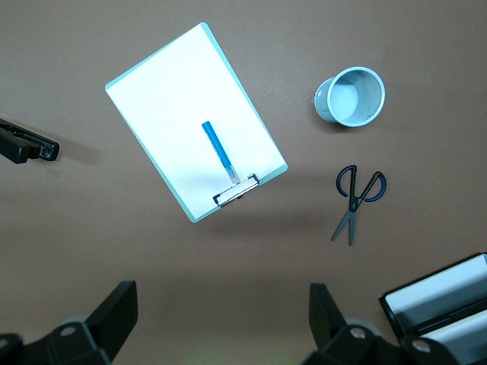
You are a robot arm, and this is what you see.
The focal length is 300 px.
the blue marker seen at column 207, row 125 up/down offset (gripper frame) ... 0.122 metres up
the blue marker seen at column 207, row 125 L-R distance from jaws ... 0.056 metres left
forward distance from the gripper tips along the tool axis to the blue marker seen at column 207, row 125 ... 0.398 metres
